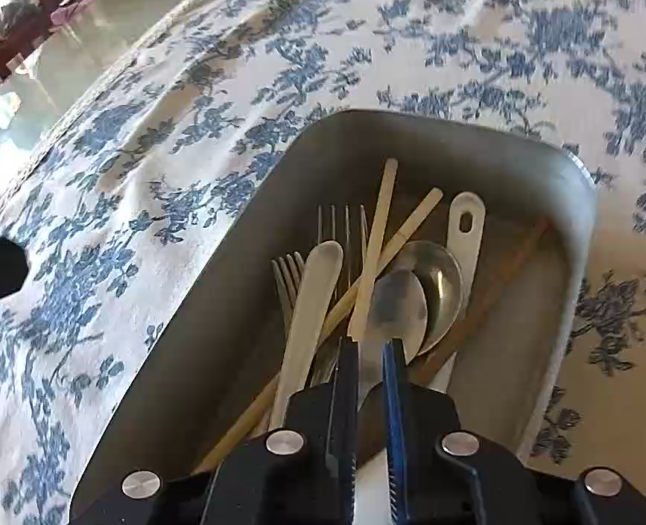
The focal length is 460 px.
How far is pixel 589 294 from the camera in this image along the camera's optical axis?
17.0 centimetres

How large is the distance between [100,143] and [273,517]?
363 millimetres

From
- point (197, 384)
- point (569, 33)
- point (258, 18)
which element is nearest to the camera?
point (197, 384)

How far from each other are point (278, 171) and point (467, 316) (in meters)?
0.10

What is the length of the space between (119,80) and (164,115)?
0.13m

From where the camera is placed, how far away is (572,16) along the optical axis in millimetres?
280

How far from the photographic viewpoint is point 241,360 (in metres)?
0.19

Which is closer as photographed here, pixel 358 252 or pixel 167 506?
pixel 167 506

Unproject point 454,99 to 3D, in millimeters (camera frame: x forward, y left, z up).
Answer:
(257, -79, 99)

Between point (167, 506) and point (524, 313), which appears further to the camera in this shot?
point (524, 313)

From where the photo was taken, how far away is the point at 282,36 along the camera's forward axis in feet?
1.17

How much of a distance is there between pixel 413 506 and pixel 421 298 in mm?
111

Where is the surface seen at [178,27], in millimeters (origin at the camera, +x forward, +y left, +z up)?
(441, 165, 254)

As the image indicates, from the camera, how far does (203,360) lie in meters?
0.17

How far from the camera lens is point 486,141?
167 millimetres

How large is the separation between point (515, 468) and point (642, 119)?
0.24 m

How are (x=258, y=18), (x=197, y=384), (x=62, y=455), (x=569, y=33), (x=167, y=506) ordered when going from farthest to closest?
(x=258, y=18) → (x=569, y=33) → (x=62, y=455) → (x=197, y=384) → (x=167, y=506)

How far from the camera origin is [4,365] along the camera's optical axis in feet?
0.79

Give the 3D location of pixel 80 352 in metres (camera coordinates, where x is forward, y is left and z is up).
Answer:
(0.228, 0.137, -0.051)

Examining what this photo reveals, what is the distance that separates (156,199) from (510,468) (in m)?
0.26

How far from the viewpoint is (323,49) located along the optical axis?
0.32 metres

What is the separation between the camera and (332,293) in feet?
0.59

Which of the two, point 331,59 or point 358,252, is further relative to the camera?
point 331,59
